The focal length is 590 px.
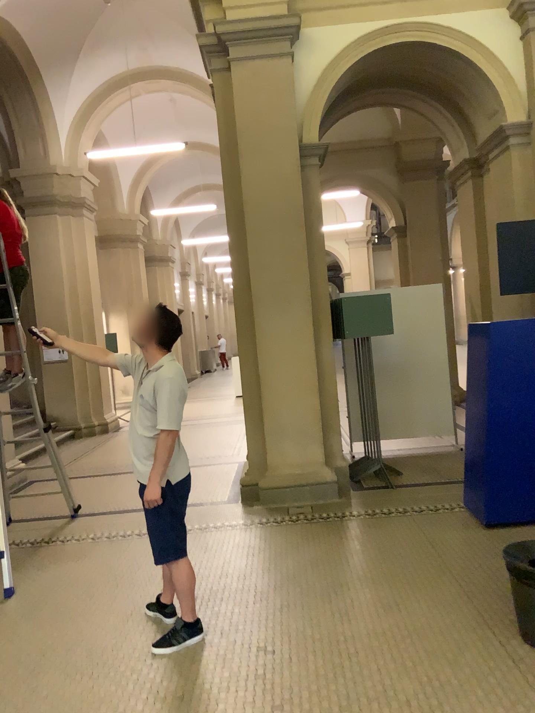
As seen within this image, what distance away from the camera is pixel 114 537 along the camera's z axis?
466cm

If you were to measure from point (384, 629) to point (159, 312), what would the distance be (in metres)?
1.93

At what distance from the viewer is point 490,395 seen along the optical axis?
13.8 feet

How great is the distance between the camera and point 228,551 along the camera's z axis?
13.7 feet

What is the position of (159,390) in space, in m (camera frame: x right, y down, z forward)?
(-0.52, 0.17, 2.82)

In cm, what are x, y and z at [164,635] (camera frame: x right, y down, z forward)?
(-52, 140, 296)

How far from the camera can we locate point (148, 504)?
111 inches

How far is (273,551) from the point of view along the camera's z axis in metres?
4.11

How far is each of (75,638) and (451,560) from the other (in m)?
2.25

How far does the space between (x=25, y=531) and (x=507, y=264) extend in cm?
424

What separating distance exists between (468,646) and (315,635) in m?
0.72

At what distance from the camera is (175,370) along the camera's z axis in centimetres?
289

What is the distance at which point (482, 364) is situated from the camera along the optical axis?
4273 millimetres

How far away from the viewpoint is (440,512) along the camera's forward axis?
15.1ft

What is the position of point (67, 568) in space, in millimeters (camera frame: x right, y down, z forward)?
(-1401, 1486, 4125)

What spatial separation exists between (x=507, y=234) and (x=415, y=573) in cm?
248

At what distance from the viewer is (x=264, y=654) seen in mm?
2814
